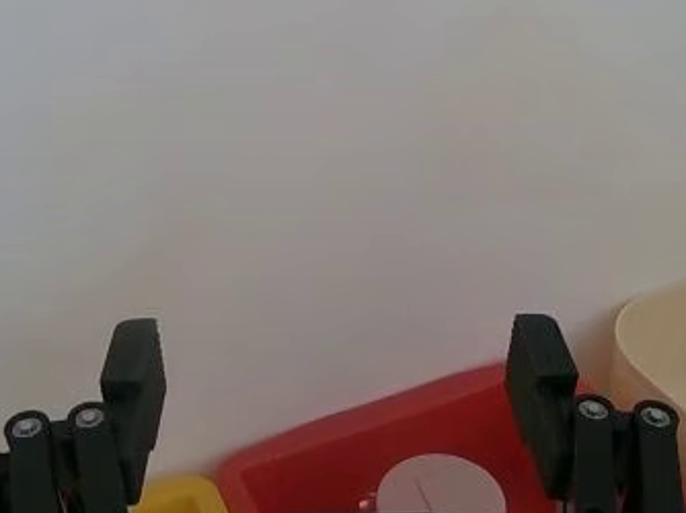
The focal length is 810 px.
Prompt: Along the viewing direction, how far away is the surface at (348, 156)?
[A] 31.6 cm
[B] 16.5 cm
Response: [A] 31.6 cm

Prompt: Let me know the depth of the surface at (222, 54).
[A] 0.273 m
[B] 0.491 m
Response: [A] 0.273 m

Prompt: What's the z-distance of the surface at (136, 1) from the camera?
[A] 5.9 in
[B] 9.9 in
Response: [B] 9.9 in

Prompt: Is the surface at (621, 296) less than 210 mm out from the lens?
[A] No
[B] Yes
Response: [A] No

